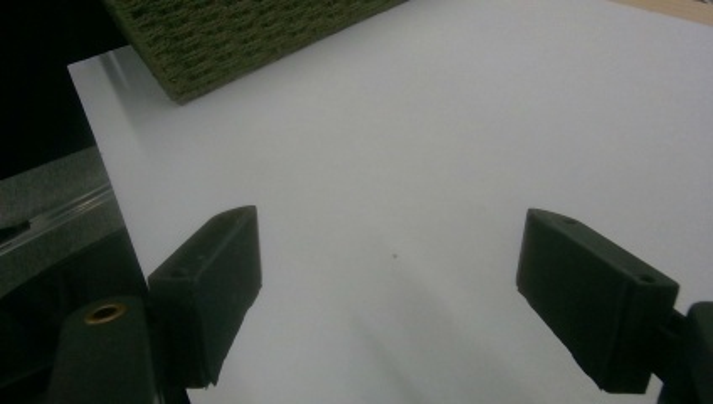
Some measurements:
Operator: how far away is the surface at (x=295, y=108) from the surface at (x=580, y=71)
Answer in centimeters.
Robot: 24.8
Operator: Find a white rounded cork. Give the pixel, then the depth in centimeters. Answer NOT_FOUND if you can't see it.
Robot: NOT_FOUND
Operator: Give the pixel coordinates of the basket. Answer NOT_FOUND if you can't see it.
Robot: (x=236, y=41)
